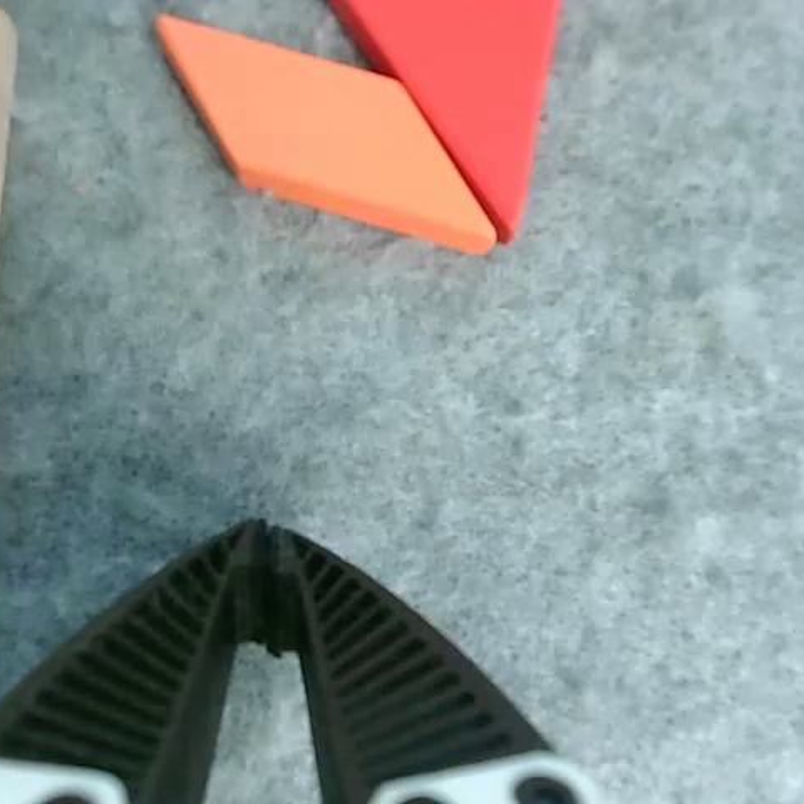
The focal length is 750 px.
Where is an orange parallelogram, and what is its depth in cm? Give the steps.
Location: (330, 134)
Opposite edges: (304, 204), (345, 66)
Apparent span = √((345 − 304)² + (204 − 66)²) = 144 px
Real span ≈ 2.6 cm
Depth = focal length × real span / apparent span = 750 × 2.6 / 144 = 13.5 cm
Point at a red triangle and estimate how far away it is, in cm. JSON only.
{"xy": [469, 59], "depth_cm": 14.1}
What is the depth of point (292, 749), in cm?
13.0
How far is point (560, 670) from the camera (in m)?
0.134
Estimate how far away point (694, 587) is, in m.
0.136
